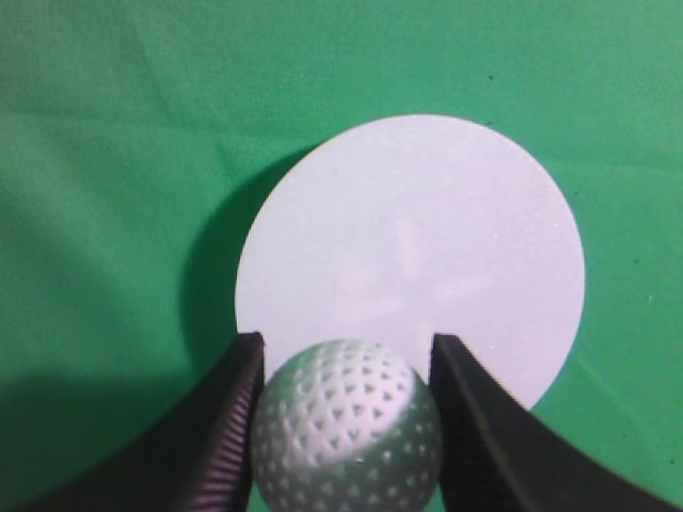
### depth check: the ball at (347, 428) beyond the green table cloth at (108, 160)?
No

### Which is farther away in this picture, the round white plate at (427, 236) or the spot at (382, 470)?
That's the round white plate at (427, 236).

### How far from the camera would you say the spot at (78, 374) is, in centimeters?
Close to 18.6 cm.

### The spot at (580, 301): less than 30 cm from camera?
Yes

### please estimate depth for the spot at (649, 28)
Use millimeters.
177 mm.

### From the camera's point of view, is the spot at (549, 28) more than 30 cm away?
No

